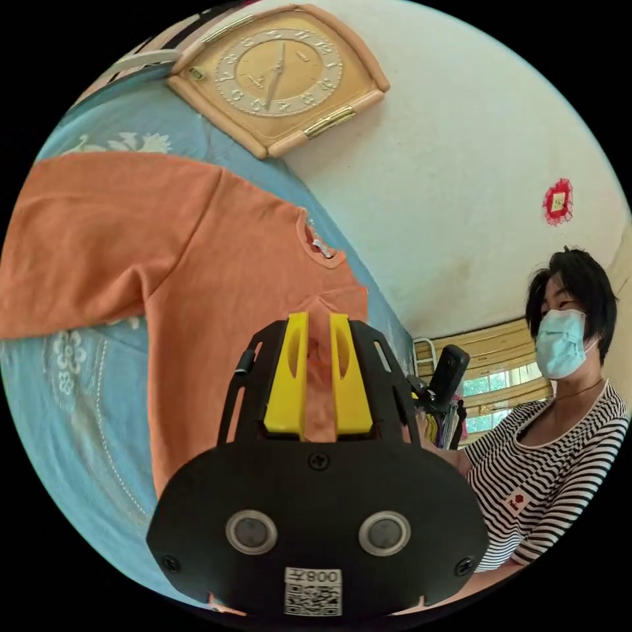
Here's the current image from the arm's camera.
Looking at the spot at pixel <254, 326> and the spot at pixel <458, 220>, what sits nearer the lens is the spot at pixel <254, 326>.
In camera coordinates, the spot at pixel <467, 322> has a depth of 150.1 centimeters.
Looking through the camera, the spot at pixel <191, 247> is about 19.3 centimeters away.
